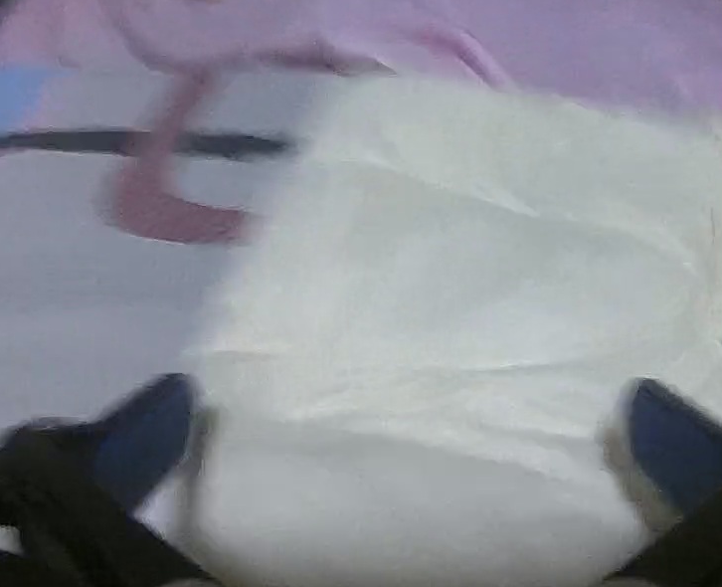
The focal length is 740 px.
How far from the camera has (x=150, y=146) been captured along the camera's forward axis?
353 millimetres

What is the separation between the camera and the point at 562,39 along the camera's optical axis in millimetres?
518

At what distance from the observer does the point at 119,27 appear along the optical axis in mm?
766

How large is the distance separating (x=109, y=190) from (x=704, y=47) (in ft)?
1.663

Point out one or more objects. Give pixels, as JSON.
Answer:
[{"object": "white garment", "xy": [628, 293]}, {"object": "pink garment", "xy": [429, 14]}]

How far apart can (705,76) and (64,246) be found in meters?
0.484

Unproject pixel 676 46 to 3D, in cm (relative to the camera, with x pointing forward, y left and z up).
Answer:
(55.2, -26.3, 20.4)

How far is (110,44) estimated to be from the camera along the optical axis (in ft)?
2.458

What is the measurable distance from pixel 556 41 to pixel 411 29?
127 mm

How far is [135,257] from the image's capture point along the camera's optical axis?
28.6 centimetres

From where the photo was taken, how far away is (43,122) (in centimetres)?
37.2

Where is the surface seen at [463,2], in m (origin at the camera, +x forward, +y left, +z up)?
(0.545, -0.079, 0.228)

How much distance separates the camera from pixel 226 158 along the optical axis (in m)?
0.346

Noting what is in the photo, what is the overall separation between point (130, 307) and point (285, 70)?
0.217m

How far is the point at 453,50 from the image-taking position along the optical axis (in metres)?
0.443
